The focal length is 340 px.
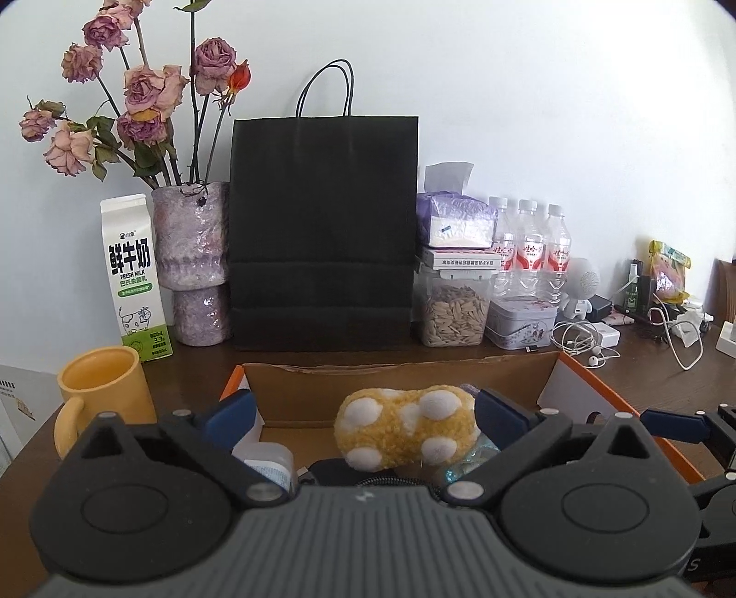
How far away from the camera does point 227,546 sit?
0.042 m

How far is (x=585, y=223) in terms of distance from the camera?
0.582 m

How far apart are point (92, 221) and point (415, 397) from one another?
0.661m

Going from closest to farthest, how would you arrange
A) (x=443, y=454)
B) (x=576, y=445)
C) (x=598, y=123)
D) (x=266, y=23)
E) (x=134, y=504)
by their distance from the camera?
(x=134, y=504)
(x=576, y=445)
(x=443, y=454)
(x=266, y=23)
(x=598, y=123)

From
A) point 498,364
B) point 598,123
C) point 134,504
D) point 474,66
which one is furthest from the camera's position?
point 598,123

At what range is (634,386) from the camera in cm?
36.8

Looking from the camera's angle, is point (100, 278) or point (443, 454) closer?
point (443, 454)

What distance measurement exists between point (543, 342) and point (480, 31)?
0.564m

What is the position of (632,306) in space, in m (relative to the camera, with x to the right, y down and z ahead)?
(0.599, -0.003, 0.601)

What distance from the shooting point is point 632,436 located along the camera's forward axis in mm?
69

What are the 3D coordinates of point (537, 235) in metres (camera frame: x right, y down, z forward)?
(0.304, -0.127, 0.545)

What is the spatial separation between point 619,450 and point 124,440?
0.443 feet

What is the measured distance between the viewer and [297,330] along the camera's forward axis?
1.571 feet

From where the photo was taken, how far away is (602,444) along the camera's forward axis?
67 millimetres

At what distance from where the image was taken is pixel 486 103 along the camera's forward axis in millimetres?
498

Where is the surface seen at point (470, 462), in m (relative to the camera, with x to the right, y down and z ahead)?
(0.071, 0.105, 0.209)

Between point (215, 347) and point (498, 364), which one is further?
point (215, 347)

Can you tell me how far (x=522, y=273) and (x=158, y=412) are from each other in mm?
578

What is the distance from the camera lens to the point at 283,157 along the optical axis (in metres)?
0.415

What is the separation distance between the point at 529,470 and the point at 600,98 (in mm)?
789

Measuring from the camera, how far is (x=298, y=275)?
18.02 inches

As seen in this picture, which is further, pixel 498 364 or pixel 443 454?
pixel 498 364

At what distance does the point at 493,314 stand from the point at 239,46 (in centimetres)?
62.1
